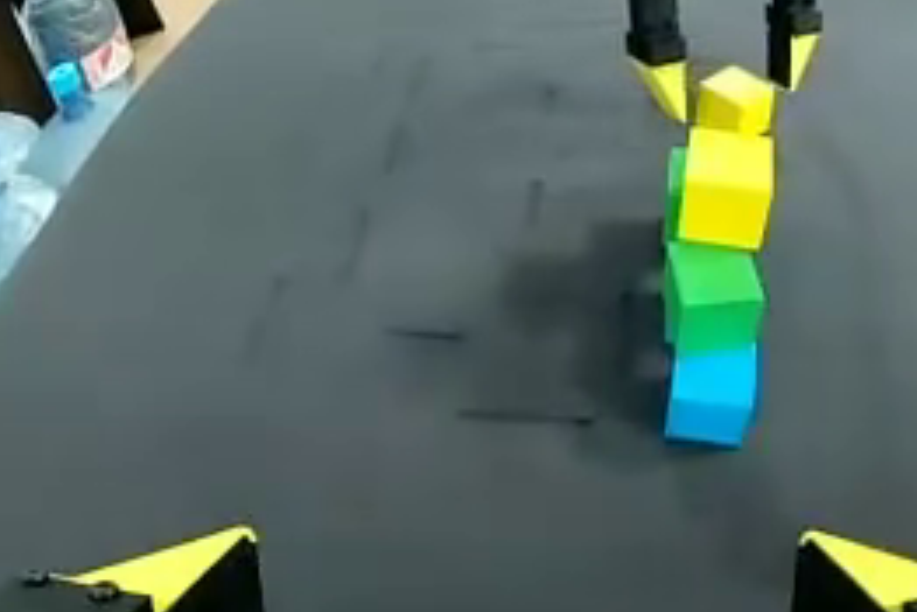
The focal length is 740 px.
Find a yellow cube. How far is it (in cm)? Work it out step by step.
Pixel: (726, 169)
Endpoints: (719, 242), (735, 134)
Size in pixels = √((735 − 719)² + (242 − 134)²) = 109 px
Real size ≈ 3.9 cm
Depth = focal length × real size ÷ size in pixels = 740 × 3.9 ÷ 109 = 26.5 cm
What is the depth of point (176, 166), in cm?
41.0
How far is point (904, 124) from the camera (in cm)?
40.0
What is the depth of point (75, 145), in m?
1.105
